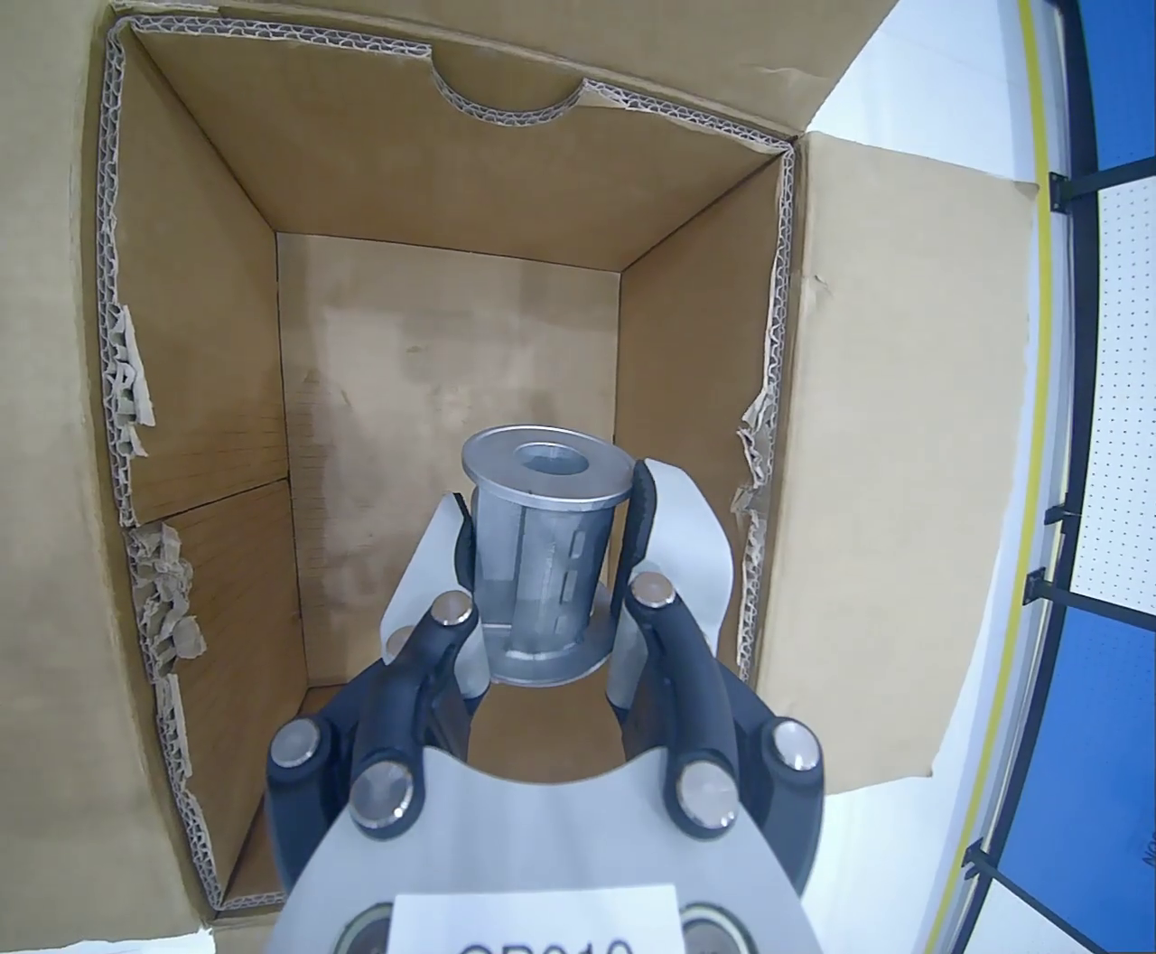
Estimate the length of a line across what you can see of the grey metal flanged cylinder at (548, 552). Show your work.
Actual size ~ 6.9 cm
Endpoints: (548, 426), (548, 686)
Size in the image = 686 - 426 = 260 px
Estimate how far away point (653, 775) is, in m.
0.060
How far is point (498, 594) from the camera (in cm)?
10.9
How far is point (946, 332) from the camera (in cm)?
18.6
